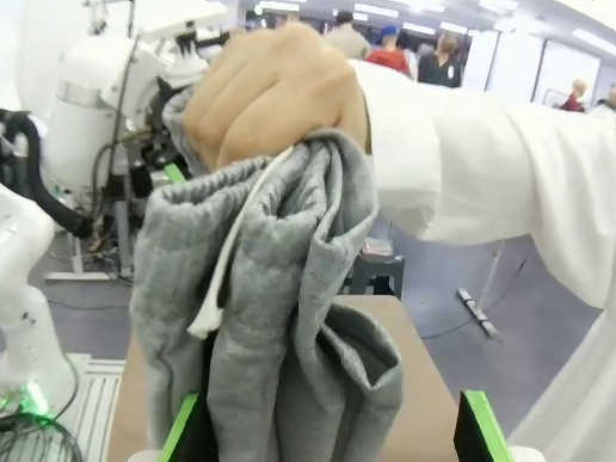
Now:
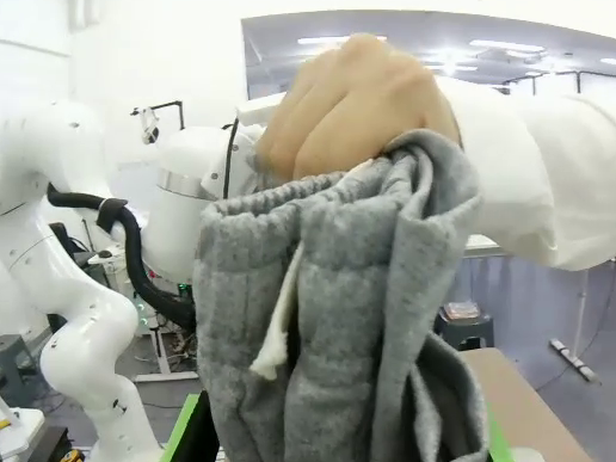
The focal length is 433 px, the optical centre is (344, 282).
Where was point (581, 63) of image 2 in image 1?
[553, 30]
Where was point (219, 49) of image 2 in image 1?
out of view
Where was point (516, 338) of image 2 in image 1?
[424, 281]
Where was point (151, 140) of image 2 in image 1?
[96, 32]
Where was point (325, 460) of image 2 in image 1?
moved
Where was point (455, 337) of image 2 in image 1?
[366, 271]
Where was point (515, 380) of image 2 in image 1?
[408, 333]
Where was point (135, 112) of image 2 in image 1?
[86, 4]
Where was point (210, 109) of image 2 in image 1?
[163, 6]
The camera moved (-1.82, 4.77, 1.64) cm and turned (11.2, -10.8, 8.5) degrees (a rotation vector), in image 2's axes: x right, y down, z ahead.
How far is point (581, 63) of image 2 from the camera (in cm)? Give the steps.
In image 1: (553, 30)
Lens distortion: too large to triangulate
Estimated depth ≈ 479.6 cm
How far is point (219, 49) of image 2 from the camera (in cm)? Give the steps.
In image 1: out of view, so can't triangulate
Estimated depth ≈ 348.0 cm
